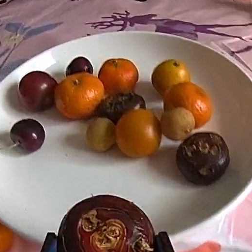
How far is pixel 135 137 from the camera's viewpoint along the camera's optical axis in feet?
0.72

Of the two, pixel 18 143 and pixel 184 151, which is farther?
pixel 18 143

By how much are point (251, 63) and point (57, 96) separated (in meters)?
0.22

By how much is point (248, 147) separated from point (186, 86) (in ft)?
0.23

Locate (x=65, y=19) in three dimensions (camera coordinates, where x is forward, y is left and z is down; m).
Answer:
(0.460, 0.097, -0.176)

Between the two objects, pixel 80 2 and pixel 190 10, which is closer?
pixel 190 10

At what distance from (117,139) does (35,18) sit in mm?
358

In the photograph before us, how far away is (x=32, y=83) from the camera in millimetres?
270

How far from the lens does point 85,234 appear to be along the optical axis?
0.11m

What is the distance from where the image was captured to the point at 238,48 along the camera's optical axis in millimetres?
339

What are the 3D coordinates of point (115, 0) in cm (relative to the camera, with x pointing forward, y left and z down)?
(50.0, 1.6, -22.5)

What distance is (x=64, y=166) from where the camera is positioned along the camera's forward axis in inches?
9.38

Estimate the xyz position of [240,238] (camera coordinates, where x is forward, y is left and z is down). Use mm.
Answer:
(184, -80, 75)

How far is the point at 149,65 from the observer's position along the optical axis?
31.8 cm

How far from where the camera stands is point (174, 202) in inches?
8.01

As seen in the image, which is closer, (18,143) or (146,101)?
(18,143)

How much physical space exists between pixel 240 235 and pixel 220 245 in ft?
0.06

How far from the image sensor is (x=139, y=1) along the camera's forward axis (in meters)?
0.49

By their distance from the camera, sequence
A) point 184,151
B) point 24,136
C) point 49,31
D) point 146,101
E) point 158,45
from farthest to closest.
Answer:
point 49,31 > point 158,45 > point 146,101 > point 24,136 > point 184,151

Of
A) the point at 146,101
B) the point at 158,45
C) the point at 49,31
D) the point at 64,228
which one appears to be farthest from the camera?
the point at 49,31

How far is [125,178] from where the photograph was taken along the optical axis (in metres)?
0.22

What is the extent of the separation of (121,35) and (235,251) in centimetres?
25.5

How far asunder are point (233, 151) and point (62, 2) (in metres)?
0.45
